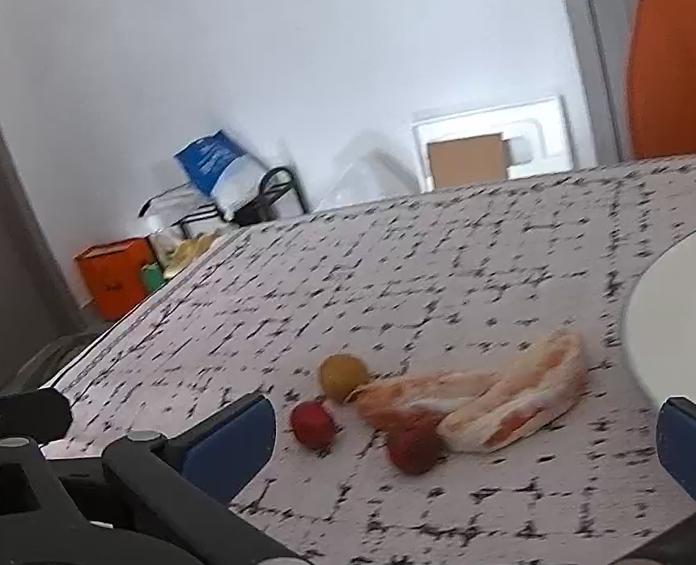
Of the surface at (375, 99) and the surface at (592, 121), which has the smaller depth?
That would be the surface at (592, 121).
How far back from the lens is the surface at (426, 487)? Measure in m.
It's 0.25 m away.
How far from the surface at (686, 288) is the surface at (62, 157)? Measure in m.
Looks like 2.79 m.
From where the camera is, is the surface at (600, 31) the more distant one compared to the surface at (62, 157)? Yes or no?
No
